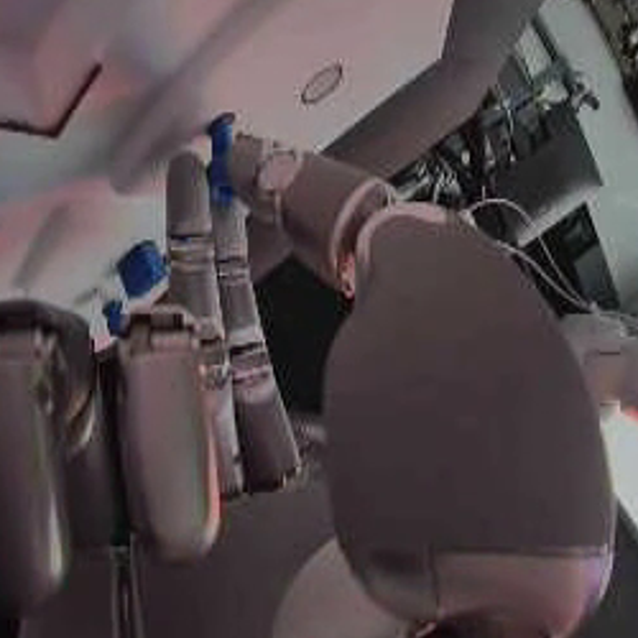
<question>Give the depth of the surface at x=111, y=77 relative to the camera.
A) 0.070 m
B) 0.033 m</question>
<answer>A</answer>
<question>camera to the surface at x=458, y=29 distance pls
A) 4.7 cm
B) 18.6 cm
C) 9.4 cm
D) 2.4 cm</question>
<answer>B</answer>
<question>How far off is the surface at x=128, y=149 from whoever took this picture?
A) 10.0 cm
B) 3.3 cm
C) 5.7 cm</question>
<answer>A</answer>
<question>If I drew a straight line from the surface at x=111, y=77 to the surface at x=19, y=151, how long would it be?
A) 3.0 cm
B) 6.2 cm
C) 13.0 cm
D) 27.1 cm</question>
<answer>A</answer>
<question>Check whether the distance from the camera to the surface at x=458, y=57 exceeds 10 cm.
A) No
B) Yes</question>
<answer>B</answer>
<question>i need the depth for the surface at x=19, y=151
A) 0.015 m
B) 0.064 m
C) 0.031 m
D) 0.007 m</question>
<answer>B</answer>
